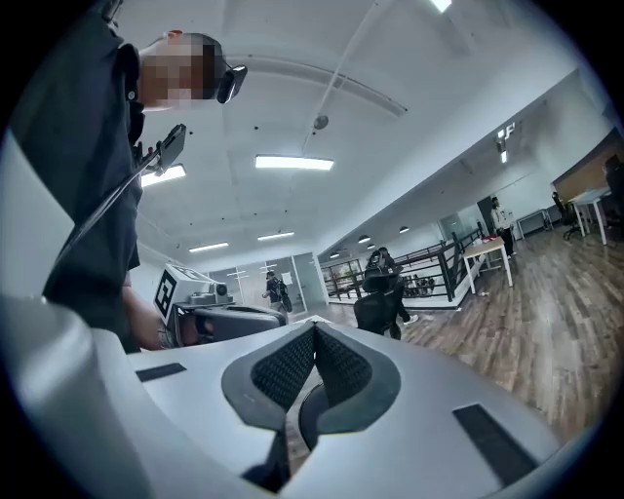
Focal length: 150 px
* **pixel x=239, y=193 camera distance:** 3.30m
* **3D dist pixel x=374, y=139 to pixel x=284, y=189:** 2.47m
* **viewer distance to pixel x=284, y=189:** 3.69m
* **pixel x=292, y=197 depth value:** 4.11m
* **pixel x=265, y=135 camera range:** 2.13m
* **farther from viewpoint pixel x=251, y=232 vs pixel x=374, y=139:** Pixel x=251, y=232
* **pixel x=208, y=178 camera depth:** 2.52m
